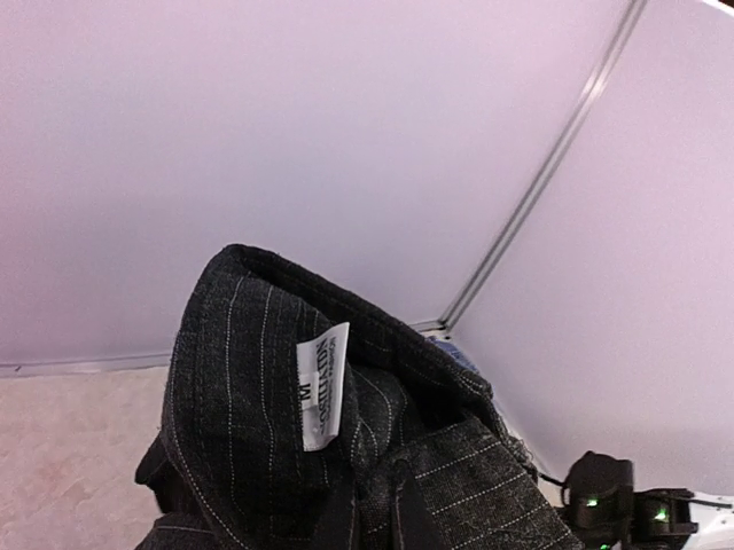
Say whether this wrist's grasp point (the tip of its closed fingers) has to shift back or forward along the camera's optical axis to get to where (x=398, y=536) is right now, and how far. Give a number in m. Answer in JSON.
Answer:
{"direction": "back", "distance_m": 0.031}

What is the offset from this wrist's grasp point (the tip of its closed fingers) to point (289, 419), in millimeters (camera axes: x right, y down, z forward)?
(-22, -13, 7)

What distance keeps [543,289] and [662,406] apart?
1.143 feet

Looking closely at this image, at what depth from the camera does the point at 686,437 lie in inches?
20.93

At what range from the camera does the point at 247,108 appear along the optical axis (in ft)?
1.377

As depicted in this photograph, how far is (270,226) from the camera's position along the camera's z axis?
54.8 cm

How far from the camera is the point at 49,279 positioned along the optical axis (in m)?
0.411

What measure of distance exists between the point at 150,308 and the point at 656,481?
3.072ft

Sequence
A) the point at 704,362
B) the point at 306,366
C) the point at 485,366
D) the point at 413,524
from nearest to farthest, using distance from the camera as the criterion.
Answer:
the point at 413,524 → the point at 306,366 → the point at 704,362 → the point at 485,366

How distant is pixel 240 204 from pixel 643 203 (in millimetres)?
677

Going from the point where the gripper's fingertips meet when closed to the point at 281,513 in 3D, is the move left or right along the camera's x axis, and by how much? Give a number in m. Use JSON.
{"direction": "left", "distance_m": 0.022}

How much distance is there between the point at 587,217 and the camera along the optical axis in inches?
27.90

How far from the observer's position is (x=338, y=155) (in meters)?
0.526

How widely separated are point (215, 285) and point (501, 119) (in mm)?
624

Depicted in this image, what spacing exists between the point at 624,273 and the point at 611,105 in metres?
0.325

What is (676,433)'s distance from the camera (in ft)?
1.803

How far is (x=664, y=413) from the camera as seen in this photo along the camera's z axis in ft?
1.877

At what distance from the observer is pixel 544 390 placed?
2.597ft

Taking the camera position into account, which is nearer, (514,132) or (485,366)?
(514,132)

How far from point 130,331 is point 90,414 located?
0.465 feet

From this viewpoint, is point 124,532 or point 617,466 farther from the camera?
point 124,532

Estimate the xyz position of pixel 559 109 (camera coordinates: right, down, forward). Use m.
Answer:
(0.366, -0.319, 0.674)

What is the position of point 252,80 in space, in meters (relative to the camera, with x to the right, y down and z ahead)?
(-0.127, -0.216, 0.400)

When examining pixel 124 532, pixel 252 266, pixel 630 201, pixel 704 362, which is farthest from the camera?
pixel 630 201

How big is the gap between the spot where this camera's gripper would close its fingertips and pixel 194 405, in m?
0.049

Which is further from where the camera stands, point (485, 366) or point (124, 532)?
point (485, 366)

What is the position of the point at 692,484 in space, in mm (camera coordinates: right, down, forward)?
(595, 383, 504)
